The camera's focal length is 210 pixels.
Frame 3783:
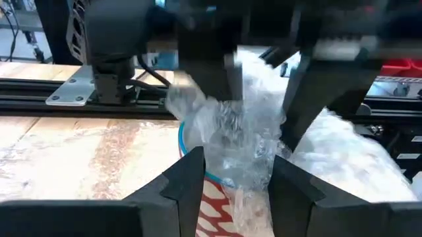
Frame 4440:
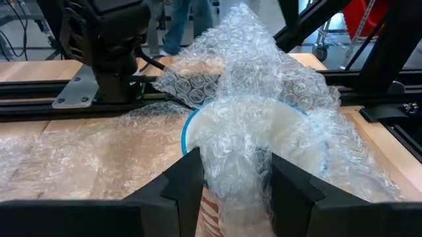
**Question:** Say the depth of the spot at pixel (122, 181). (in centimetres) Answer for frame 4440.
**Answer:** I'd estimate 21.9 cm.

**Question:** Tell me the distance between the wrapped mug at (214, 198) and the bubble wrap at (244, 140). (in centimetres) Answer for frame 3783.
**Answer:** I get 3.3 cm.

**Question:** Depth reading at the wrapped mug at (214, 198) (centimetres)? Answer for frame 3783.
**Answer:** About 10.8 cm from the camera.

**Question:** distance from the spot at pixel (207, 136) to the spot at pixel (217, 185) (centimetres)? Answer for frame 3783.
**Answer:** That's roughly 2.6 cm.

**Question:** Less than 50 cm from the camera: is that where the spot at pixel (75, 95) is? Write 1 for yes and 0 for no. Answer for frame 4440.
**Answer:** 1

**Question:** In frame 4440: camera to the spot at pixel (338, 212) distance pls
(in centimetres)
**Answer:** Maybe 4.8 cm.

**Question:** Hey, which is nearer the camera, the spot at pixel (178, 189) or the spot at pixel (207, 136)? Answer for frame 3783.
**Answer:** The spot at pixel (178, 189) sits closer.

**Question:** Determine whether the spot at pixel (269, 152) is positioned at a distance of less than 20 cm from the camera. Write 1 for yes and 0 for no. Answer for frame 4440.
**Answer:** 1

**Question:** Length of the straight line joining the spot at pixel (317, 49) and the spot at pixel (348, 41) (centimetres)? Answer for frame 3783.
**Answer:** It comes to 1.3 cm.

